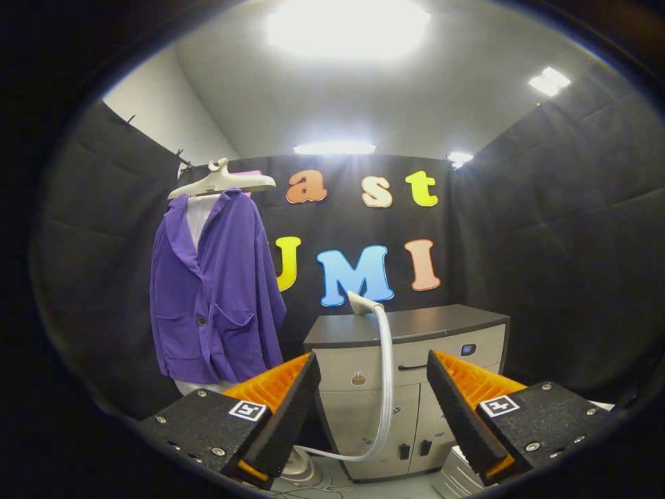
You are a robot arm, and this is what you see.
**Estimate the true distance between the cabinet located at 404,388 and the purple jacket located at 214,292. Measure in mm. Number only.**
506

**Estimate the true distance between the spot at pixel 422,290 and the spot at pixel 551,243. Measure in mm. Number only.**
660

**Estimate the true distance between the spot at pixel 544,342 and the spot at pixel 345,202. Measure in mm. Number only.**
1171

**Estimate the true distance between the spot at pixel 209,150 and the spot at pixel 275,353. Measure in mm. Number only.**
3113

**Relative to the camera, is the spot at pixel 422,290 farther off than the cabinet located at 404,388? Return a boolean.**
true

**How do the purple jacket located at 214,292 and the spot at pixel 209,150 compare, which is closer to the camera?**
purple jacket located at 214,292

